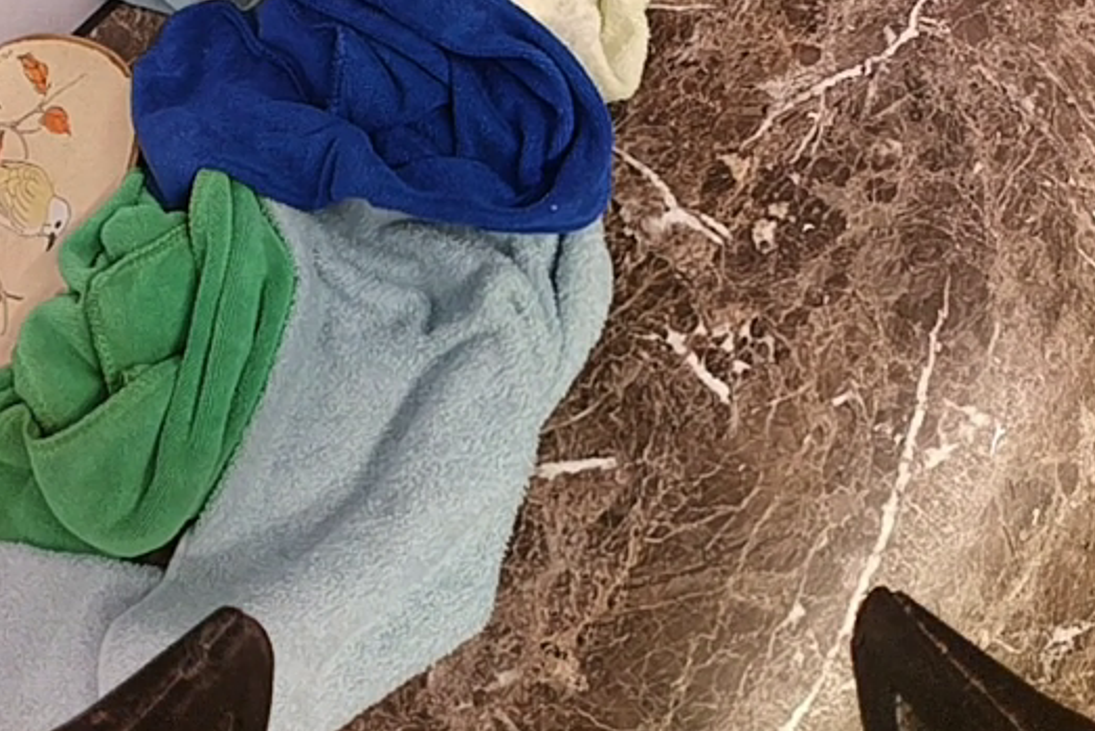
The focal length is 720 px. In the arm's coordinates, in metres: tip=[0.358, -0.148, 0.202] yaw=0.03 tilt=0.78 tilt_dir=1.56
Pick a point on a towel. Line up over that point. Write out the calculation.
Towel: at (93, 445)
Spot straight below the gripper: (542, 577)
Error right in the picture ≈ -0.166 m
Error up in the picture ≈ 0.039 m
Picture right, in the arm's axes = (cos(yaw), sin(yaw)) = (cos(0.03), sin(0.03)) = (1.000, 0.030)
Picture up, in the arm's axes = (-sin(yaw), cos(yaw)) = (-0.030, 1.000)
Move = error right × picture right + error up × picture up = -0.166 × (1.000, 0.030) + 0.039 × (-0.030, 1.000) = (-0.167, 0.034) m
Target = tip + move = (0.358, -0.148) + (-0.167, 0.034) = (0.191, -0.114) m
Length of the move = √((-0.167)² + 0.034²) = 0.170 m
Already lined up (within 0.02 m)? 0.170 ≥ 0.02, so no
